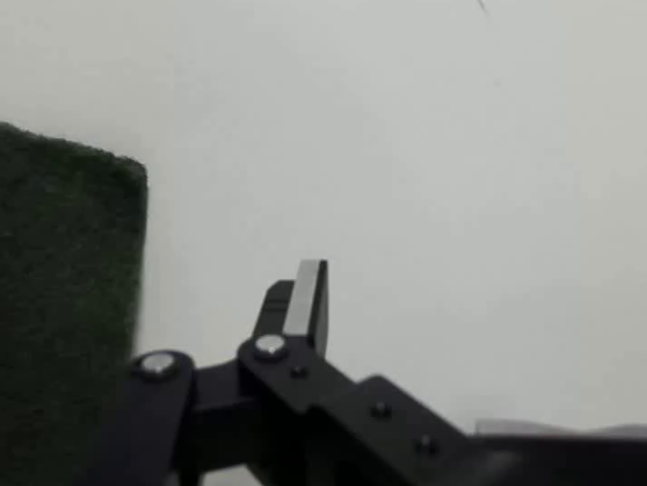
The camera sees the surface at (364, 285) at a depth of 0.243 m.
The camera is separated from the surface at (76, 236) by 0.214 m.
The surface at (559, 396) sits 0.270 m from the camera.
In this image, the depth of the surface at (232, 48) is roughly 0.209 m.
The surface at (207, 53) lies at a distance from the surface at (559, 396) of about 0.203 m.
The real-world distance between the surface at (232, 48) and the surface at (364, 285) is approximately 0.100 m.
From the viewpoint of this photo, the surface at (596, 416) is 0.276 m away.
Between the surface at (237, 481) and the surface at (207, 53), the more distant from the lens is the surface at (237, 481).
